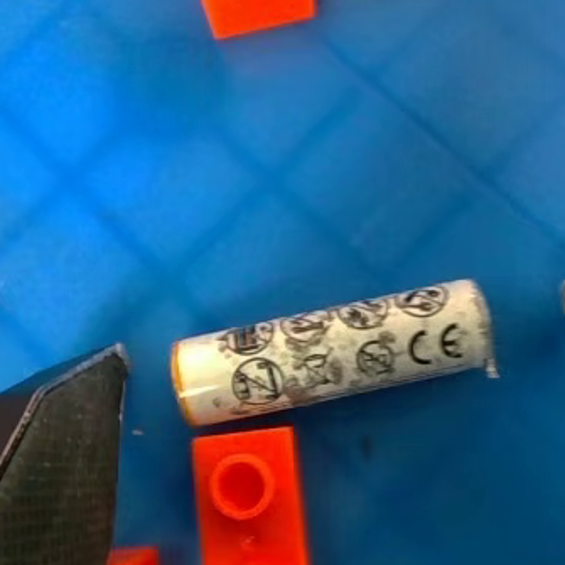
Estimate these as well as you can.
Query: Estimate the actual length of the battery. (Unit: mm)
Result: 49 mm
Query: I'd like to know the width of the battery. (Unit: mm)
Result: 14 mm
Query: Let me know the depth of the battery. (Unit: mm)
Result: 101 mm
